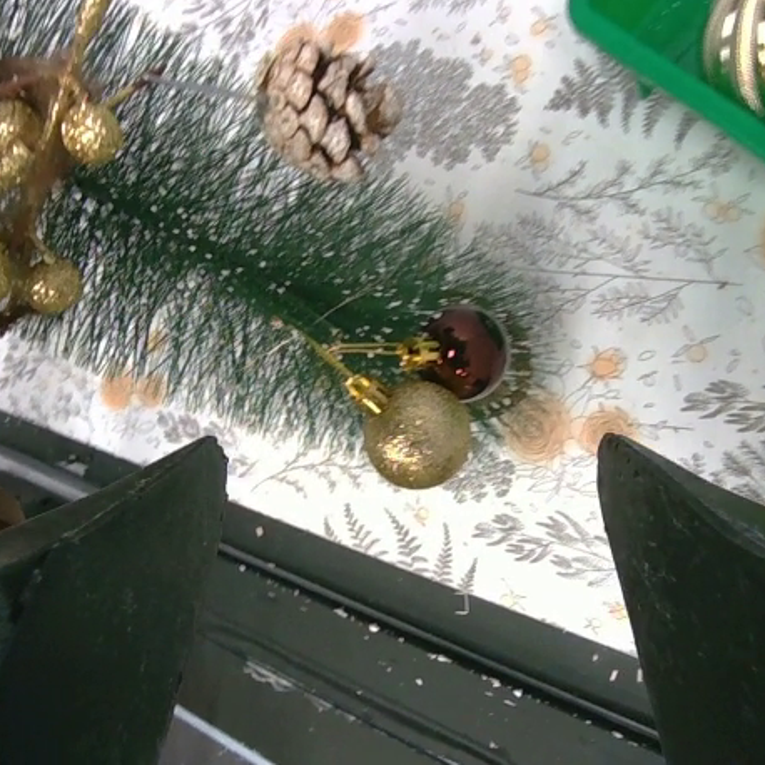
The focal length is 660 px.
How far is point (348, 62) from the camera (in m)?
0.178
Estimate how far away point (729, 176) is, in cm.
34.6
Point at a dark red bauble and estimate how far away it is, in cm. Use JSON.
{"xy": [473, 343], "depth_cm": 23.0}
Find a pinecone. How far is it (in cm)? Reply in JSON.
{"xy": [326, 121], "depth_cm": 17.5}
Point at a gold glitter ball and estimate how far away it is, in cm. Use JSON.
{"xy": [418, 443], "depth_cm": 21.6}
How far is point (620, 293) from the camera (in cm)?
36.8
